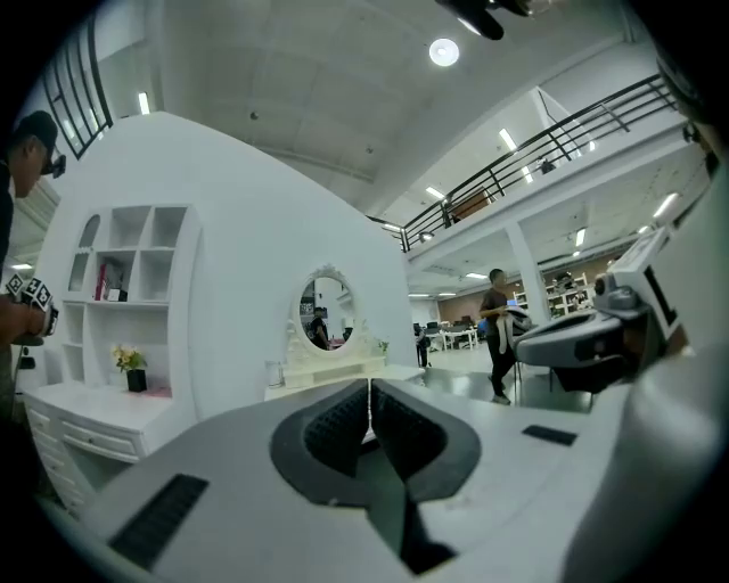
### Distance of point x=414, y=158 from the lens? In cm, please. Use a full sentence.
Measured from the camera, point x=414, y=158 is 380 cm away.

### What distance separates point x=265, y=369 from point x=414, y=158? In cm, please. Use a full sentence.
Measured point to point, point x=265, y=369 and point x=414, y=158 are 535 cm apart.

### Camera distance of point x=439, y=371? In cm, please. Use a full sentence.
The distance from the camera to point x=439, y=371 is 346 cm.

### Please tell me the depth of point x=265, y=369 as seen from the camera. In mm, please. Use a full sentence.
Looking through the camera, point x=265, y=369 is about 912 mm away.

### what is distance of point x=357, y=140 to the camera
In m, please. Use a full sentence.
In camera coordinates, point x=357, y=140 has a depth of 3.73 m.

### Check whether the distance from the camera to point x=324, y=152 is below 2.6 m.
No

